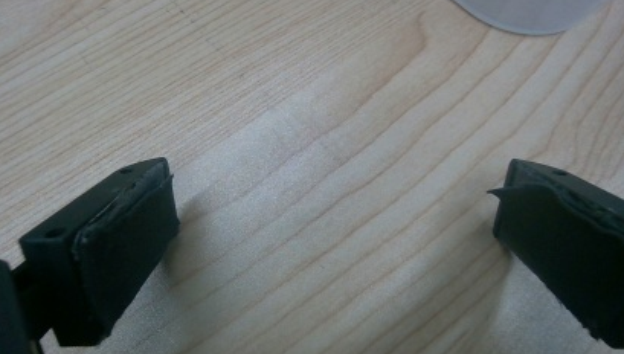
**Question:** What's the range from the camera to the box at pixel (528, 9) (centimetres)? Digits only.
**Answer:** 13.0

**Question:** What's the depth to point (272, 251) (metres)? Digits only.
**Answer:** 0.095

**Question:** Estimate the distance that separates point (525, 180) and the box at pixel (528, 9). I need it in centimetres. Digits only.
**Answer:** 9.2

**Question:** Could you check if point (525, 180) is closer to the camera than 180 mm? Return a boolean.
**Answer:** True

